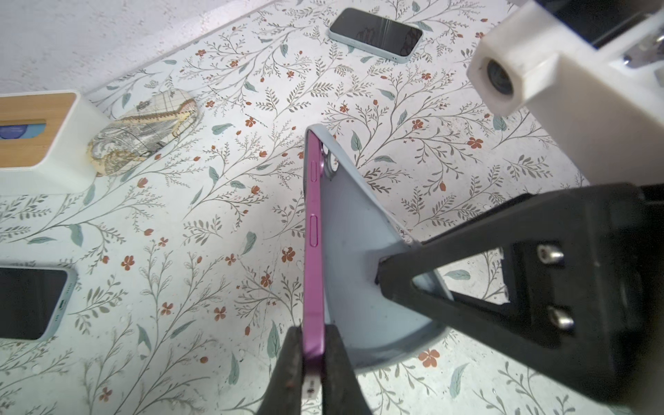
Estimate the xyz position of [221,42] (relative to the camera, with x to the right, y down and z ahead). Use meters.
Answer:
(-0.175, -0.282, 0.430)

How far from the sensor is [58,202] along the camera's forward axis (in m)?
0.324

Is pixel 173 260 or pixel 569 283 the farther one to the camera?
pixel 173 260

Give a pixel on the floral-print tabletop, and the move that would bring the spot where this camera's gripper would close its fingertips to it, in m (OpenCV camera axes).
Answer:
(143, 215), offset (-0.225, -0.039, 0.209)

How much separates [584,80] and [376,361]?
135 millimetres

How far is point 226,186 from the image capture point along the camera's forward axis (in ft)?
1.019

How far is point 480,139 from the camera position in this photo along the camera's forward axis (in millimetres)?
307

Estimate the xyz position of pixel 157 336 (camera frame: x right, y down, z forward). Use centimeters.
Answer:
(-16.8, 13.0, 24.8)

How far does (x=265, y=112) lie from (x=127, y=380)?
0.342m

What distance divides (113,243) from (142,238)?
0.037 metres

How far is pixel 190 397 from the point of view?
22.4 cm

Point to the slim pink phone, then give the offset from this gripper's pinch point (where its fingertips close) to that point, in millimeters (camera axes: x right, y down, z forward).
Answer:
(313, 251), offset (-1, -31, 9)

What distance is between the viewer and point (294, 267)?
0.263 m

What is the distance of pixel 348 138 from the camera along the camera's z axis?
324mm

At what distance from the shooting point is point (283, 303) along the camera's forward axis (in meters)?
0.249

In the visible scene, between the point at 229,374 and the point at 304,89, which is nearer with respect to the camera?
the point at 229,374

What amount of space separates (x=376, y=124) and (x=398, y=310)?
26.8cm

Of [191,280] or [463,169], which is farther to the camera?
[463,169]

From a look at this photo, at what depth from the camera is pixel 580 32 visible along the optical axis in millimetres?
79
